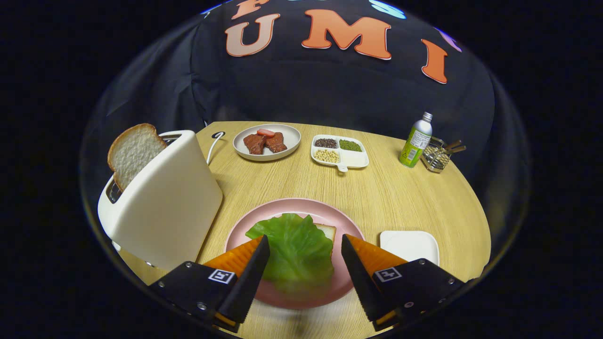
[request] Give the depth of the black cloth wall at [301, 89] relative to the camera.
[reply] 568 millimeters
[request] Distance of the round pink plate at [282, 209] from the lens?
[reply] 247 millimeters
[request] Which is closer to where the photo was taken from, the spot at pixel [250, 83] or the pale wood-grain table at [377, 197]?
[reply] the pale wood-grain table at [377, 197]
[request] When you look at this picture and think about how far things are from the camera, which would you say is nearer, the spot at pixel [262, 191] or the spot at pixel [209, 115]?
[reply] the spot at pixel [262, 191]
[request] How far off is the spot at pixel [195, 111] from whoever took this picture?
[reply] 661 millimeters
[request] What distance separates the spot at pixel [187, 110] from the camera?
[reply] 608 millimeters
